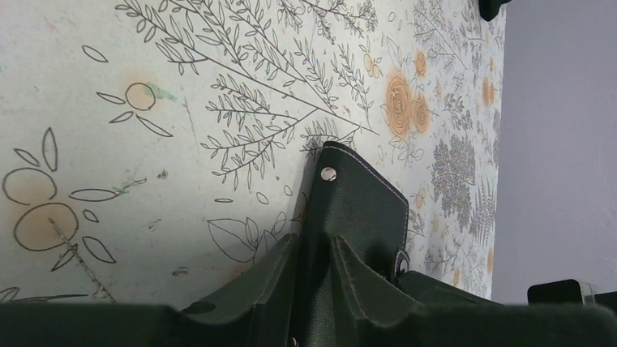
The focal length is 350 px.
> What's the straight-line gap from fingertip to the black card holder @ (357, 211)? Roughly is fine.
It measures 3 cm.
